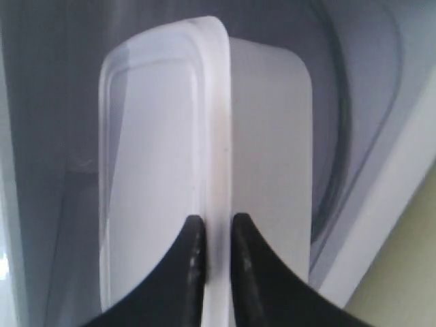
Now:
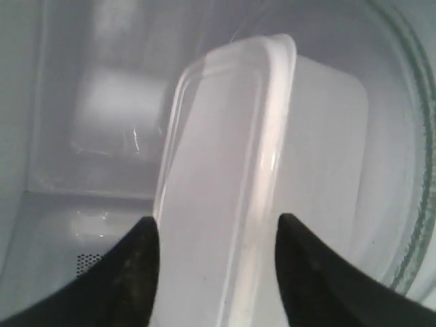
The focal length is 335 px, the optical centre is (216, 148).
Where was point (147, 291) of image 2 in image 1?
on the gripper
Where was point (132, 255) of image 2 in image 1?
on the gripper
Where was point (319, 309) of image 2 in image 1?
on the gripper
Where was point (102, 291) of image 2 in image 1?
on the gripper
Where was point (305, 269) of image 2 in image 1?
on the gripper
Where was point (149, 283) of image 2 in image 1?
on the gripper
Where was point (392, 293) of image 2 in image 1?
on the gripper
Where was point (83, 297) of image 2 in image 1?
on the gripper
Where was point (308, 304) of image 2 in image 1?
on the gripper
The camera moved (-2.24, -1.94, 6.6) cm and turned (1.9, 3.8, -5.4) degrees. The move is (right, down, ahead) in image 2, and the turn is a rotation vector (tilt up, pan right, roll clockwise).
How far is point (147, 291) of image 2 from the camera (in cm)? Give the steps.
In image 1: it moves with the camera, so can't triangulate
Depth ≈ 10.2 cm
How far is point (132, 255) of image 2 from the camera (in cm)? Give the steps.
In image 1: it moves with the camera, so can't triangulate
Depth ≈ 8.9 cm
